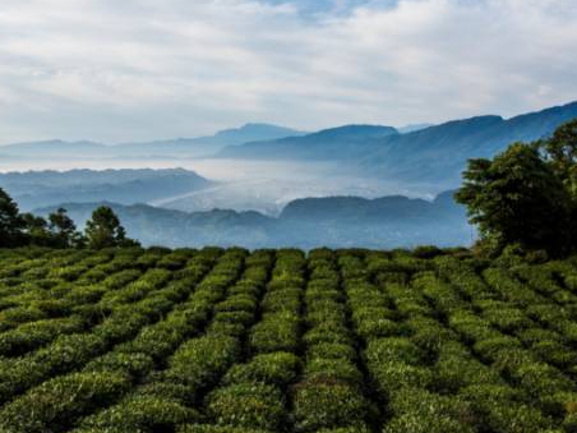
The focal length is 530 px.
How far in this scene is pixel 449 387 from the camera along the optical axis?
1726 centimetres

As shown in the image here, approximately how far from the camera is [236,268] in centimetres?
3546

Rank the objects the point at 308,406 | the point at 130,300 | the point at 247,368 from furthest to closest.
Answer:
the point at 130,300
the point at 247,368
the point at 308,406

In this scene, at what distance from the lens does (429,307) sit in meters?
27.2

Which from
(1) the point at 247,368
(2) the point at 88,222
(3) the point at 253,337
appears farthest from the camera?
(2) the point at 88,222

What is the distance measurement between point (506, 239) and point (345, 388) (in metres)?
25.7

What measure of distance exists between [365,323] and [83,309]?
1216 centimetres

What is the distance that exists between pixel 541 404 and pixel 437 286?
564 inches

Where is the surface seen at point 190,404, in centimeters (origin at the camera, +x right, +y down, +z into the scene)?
(-277, 511, 1496)

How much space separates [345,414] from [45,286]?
62.6 ft

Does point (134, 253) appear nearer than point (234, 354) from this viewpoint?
No

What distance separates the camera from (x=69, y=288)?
2650 centimetres

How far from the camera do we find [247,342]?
21.2 meters

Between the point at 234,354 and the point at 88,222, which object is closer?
the point at 234,354

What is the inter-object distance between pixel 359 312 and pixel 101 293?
41.6 feet

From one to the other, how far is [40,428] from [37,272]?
67.5 feet

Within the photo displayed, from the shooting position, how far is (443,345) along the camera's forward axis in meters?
21.0

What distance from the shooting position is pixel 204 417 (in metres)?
14.1

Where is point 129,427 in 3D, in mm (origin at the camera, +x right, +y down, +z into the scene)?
(-3739, 4843, 12469)

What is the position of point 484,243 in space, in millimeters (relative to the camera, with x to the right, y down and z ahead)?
(13750, 1728, 40609)

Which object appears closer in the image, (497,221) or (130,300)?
(130,300)

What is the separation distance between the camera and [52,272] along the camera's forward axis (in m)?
30.3

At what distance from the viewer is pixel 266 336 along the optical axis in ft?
69.5
